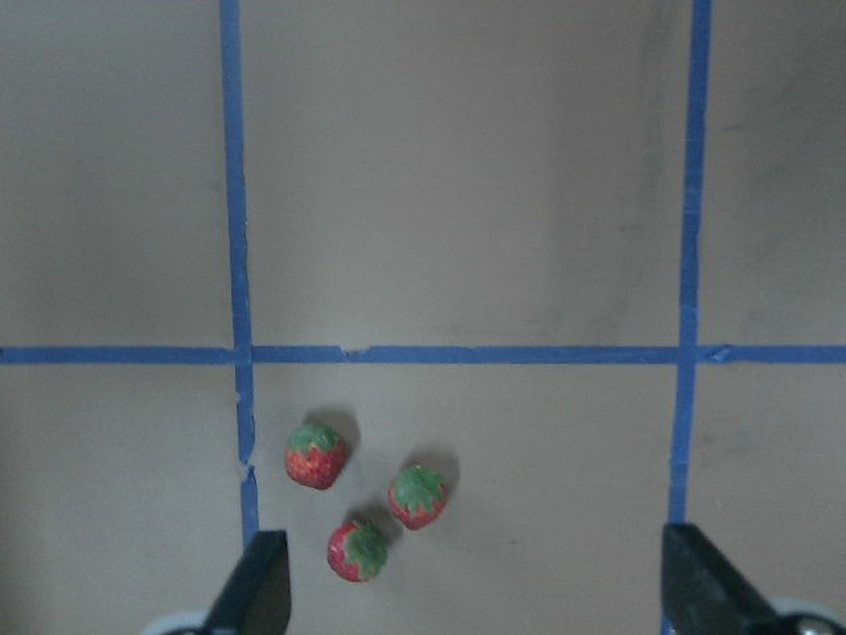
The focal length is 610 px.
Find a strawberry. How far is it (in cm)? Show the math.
Pixel: (315, 450)
Edge pixels: (286, 442), (341, 469)
Apparent size = sqrt((341 - 286)**2 + (469 - 442)**2) = 61 px
Physical size ~ 3.3 cm
Depth = focal length * physical size / apparent size = 610 * 3.3 / 61 = 33.0 cm
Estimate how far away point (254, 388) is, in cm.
34.1
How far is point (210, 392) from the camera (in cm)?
34.1
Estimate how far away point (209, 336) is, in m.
0.337
